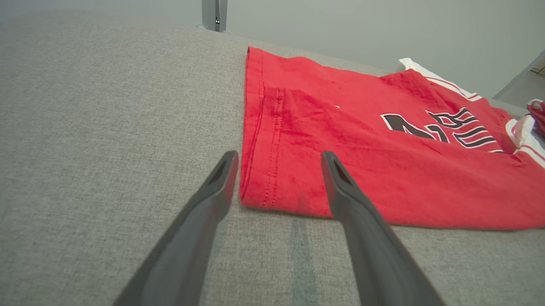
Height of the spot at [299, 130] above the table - 15 mm
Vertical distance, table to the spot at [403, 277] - 69 mm
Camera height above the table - 123 mm
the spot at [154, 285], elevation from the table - 57 mm
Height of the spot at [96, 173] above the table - 0 mm
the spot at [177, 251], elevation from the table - 54 mm
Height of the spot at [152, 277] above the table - 57 mm
